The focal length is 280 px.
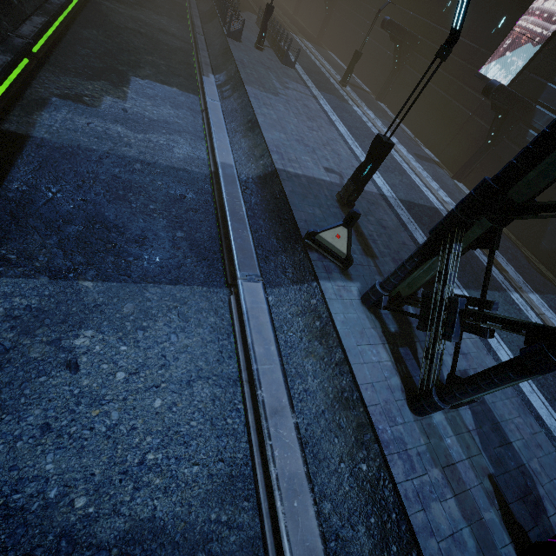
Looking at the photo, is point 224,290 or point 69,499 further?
point 224,290

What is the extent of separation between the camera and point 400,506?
4.60m

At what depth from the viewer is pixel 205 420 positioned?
5188 millimetres

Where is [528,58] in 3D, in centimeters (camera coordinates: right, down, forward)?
(1416, -1240, 1571)

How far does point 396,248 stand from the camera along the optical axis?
9734mm

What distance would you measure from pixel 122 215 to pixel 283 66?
18877 millimetres

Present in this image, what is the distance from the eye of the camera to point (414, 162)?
17328mm

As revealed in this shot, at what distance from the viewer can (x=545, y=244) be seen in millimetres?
14602

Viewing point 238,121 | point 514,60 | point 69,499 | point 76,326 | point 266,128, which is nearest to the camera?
point 69,499

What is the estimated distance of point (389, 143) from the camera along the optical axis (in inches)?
331

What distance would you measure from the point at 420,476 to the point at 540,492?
10.1 ft

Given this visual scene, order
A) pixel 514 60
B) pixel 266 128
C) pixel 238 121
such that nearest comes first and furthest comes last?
pixel 266 128
pixel 238 121
pixel 514 60

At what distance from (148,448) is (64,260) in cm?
432

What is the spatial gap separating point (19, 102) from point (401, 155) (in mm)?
18017

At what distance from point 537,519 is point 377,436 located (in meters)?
3.53

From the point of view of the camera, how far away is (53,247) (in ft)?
20.2

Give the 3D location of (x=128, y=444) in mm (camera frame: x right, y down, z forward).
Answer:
(-2451, 2721, 4547)

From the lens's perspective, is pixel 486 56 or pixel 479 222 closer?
pixel 479 222

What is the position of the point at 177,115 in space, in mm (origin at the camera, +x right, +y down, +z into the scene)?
(-4286, -6921, 11875)

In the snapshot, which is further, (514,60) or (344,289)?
(514,60)

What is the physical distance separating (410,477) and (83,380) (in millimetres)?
5955

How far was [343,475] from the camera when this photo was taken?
5.14 meters

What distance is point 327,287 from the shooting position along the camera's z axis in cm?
708
